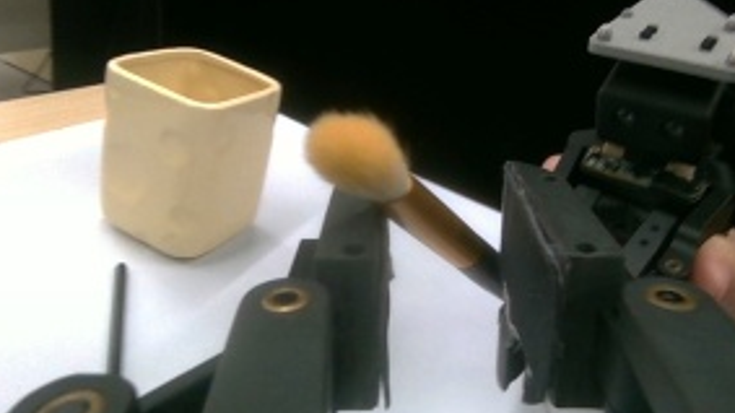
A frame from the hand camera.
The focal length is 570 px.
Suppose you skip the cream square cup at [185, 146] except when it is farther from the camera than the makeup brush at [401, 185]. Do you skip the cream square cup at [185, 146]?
no
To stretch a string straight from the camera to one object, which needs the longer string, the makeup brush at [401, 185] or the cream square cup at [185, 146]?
the cream square cup
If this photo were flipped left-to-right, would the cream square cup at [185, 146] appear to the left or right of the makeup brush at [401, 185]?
right
